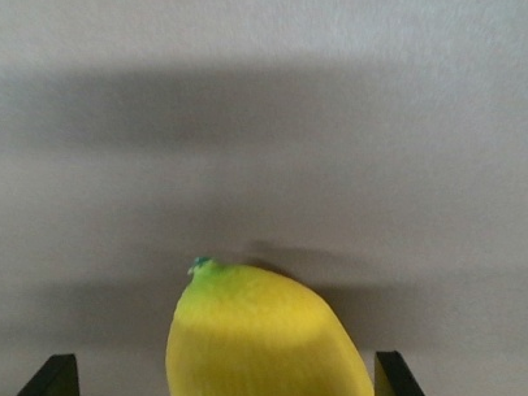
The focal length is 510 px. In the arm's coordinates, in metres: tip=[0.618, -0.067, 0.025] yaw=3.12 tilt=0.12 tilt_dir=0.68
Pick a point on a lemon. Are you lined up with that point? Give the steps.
Lemon: pixel (271, 387)
Spot straight below the gripper: (227, 358)
Gap right in the image ≈ 0.015 m
Gap up in the image ≈ 0.000 m
Image right, in the arm's axes = (cos(yaw), sin(yaw)) = (cos(3.12), sin(3.12)) = (-1.000, 0.022)
Image up, in the arm's axes = (-sin(yaw), cos(yaw)) = (-0.022, -1.000)
Move = gap right × image right + gap up × image up = 0.015 × (-1.000, 0.022) + 0.000 × (-0.022, -1.000) = (-0.015, 0.000) m
Target = tip + move = (0.618, -0.067) + (-0.015, 0.000) = (0.603, -0.067) m
Length of the move = √((-0.015)² + 0.000²) = 0.015 m
Lined up (within 0.02 m)? 0.015 < 0.02, so yes
